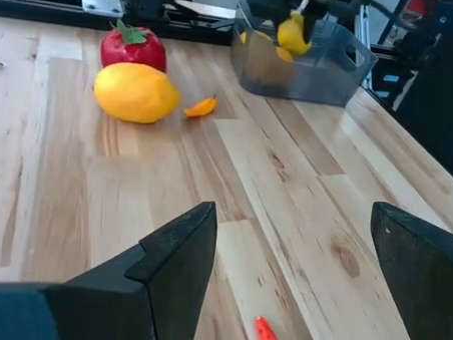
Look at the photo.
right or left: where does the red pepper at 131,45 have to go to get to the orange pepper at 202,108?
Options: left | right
right
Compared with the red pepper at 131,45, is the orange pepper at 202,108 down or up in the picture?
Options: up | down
down
